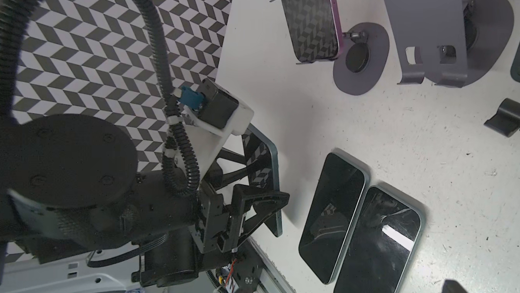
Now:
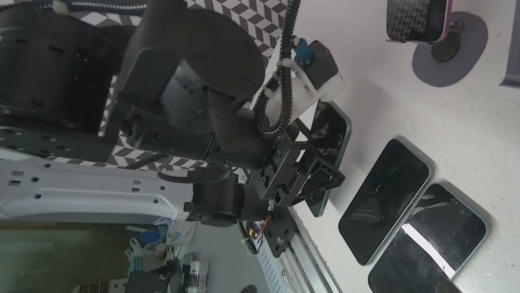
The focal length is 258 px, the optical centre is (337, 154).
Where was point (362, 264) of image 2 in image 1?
[325, 283]
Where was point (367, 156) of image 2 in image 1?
[311, 169]
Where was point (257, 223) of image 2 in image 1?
[225, 268]
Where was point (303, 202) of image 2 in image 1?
[261, 232]
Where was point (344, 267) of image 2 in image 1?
[311, 290]
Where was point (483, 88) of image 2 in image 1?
[394, 88]
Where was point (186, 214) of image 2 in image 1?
[137, 284]
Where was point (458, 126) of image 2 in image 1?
[381, 127]
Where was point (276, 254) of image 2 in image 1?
out of view
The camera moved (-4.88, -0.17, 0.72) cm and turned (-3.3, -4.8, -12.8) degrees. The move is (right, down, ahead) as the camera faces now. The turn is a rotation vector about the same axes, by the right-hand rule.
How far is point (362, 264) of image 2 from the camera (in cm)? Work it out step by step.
In image 1: (325, 283)
Lens distortion: small, but non-square pixels can throw off triangulation
Estimated depth ~ 32.2 cm
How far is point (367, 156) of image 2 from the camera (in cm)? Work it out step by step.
In image 1: (311, 169)
Lens distortion: small
Without the rotation = (311, 169) rotated by (3.3, 4.8, 12.8) degrees = (332, 151)
Shift in x = 332 - 367 = -35 px
Pixels from centre = 332 - 337 = -5 px
Depth = (focal length * move right - pixels from centre * move ahead) / shift = (258 * (-4.88) - (-5) * 0.72) / (-35) = (-1259.04 - (-3.6)) / (-35) = -1255.44 / (-35) = 35.9 cm
